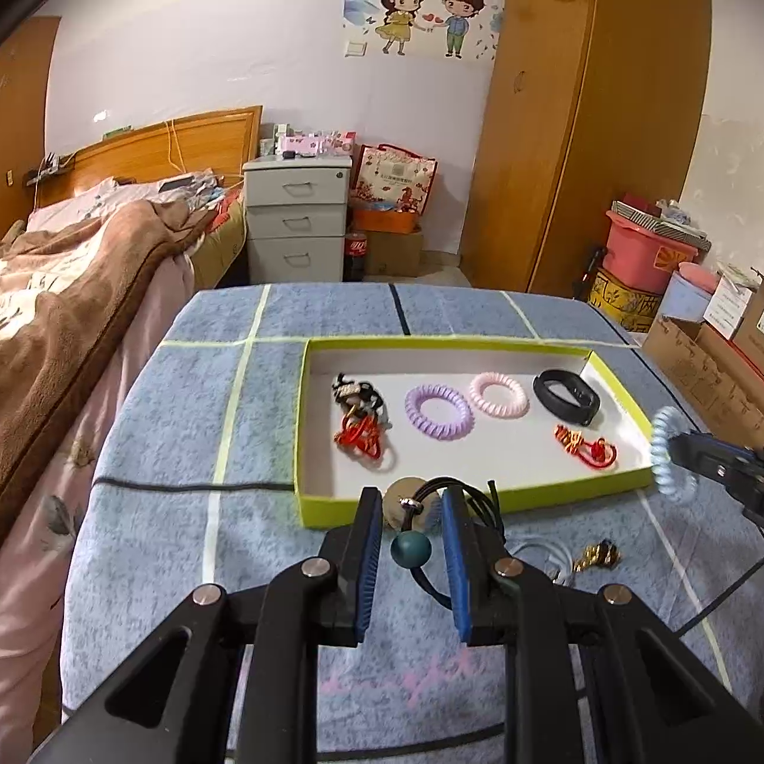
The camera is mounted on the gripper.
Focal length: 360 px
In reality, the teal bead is 0.5 inches wide.
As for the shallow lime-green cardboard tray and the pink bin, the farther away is the pink bin.
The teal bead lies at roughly 4.2 inches from the camera.
